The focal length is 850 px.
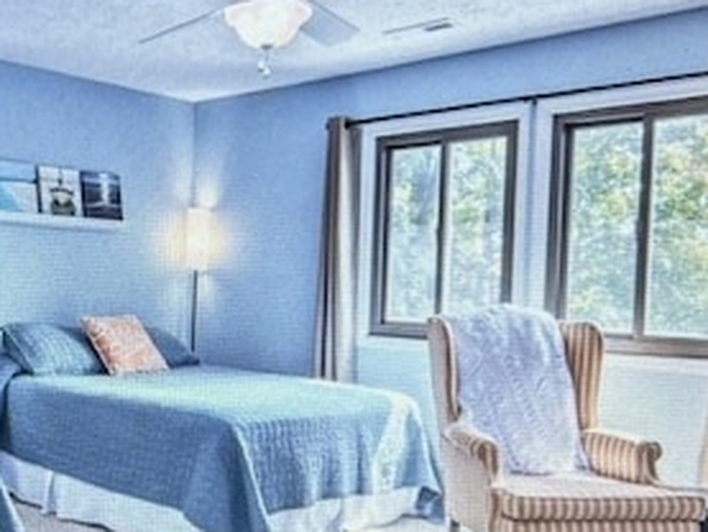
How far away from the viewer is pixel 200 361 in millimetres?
5618

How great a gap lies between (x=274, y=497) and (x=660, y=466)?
185 cm

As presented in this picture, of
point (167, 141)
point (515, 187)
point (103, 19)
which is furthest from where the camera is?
point (167, 141)

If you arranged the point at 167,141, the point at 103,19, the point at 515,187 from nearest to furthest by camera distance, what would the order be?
the point at 103,19 → the point at 515,187 → the point at 167,141

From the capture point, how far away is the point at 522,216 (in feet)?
15.3

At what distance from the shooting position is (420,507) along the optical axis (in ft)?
14.6

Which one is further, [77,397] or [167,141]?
[167,141]

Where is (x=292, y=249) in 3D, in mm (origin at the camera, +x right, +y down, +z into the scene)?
(-413, -110, 5488)

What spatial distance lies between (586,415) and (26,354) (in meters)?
2.79

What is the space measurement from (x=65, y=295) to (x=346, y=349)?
1.76m

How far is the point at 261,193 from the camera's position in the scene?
18.5 feet

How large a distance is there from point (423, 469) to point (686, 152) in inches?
75.9

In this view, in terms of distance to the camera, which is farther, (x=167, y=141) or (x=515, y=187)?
(x=167, y=141)

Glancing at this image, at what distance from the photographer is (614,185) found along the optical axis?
4.49 meters

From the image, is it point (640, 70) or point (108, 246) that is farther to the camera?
point (108, 246)

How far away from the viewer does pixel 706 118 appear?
428 centimetres

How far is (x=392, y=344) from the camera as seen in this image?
508cm

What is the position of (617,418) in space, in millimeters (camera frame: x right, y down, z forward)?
(1202, 715, 4422)

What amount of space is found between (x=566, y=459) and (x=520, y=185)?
1.44 metres

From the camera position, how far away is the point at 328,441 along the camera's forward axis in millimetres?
3830

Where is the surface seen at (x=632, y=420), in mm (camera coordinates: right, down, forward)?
(1258, 718, 4382)

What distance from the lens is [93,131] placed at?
5245 millimetres

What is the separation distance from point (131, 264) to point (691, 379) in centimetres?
325
